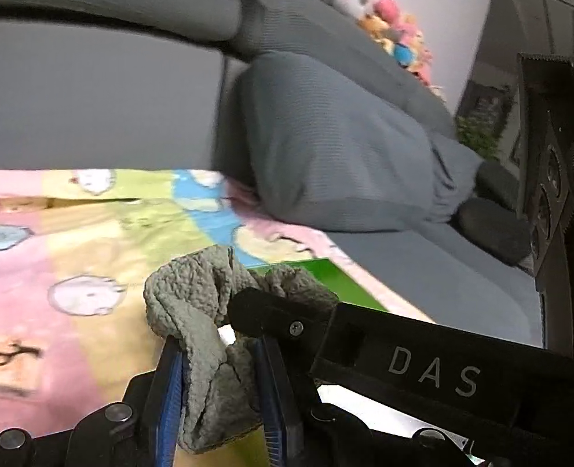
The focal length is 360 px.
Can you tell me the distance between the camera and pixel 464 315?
649 millimetres

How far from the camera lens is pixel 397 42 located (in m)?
1.186

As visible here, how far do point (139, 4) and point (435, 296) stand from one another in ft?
2.490

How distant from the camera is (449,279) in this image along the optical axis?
2.612 feet

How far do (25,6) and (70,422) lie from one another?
56.5cm

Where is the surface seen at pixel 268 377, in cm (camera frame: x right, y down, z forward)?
(-0.4, 3.8, 9.1)

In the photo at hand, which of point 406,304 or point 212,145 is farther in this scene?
point 212,145

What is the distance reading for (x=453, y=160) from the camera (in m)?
1.251

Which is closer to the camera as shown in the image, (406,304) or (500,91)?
(406,304)

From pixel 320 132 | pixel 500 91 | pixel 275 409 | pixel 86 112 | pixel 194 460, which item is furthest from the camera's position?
pixel 500 91

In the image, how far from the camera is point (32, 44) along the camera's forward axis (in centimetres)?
39.4

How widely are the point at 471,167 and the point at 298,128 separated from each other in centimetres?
112.7

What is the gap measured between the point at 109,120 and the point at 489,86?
4632mm

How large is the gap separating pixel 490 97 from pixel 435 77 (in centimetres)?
295.0

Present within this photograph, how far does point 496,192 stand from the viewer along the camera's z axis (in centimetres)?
141.2

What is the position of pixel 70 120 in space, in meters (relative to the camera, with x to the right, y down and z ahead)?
(-0.339, -0.189, 0.481)

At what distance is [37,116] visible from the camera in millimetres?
439

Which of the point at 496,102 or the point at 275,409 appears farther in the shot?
the point at 496,102

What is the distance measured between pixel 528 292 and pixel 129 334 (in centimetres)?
123.8

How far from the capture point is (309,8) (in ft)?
2.366

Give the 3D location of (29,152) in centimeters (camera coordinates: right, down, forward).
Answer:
(-39.4, -13.5, 44.3)

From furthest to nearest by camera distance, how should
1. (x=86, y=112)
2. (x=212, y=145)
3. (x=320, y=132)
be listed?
1. (x=212, y=145)
2. (x=320, y=132)
3. (x=86, y=112)

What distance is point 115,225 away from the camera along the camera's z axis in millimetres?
467
